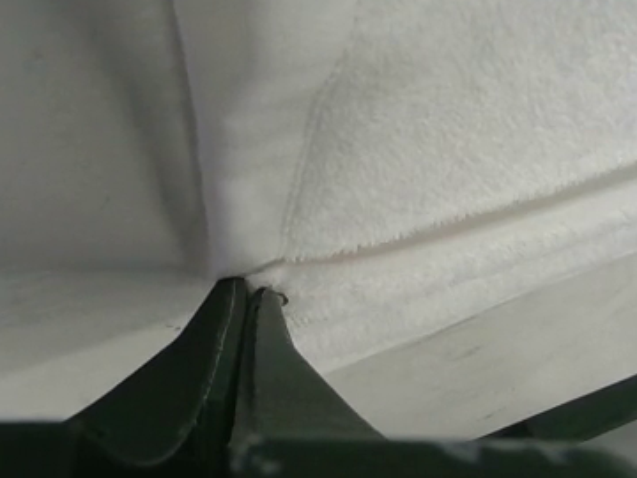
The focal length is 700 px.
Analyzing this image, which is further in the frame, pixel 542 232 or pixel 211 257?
pixel 542 232

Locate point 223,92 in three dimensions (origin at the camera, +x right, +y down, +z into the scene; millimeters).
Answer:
(-15, -23, 109)

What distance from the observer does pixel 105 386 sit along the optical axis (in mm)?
171

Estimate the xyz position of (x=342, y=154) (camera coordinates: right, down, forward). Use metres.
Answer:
(0.004, -0.016, 0.136)

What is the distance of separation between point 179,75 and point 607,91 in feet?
0.332

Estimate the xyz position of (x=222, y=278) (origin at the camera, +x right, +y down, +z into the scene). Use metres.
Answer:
(-0.021, 0.008, 0.147)

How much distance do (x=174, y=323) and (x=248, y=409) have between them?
0.081 meters

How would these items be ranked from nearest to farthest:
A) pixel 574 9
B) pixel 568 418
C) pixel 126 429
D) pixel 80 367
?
pixel 126 429, pixel 574 9, pixel 80 367, pixel 568 418

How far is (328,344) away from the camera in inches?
7.74

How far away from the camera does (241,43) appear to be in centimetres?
10.2

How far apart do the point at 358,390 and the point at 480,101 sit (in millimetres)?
133

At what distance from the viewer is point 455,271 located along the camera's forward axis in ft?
0.628

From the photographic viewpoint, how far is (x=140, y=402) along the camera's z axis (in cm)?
8.4

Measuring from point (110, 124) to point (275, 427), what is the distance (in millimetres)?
54

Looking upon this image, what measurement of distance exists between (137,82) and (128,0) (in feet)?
0.046

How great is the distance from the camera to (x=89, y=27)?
0.090 m

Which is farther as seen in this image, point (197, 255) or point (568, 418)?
point (568, 418)

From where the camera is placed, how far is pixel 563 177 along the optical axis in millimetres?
178

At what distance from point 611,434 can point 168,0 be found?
0.571 metres

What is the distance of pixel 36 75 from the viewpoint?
9.2cm

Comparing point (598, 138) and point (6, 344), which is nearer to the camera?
point (6, 344)

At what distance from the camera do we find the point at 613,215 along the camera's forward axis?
205mm

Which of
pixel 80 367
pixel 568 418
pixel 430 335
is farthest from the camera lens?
pixel 568 418
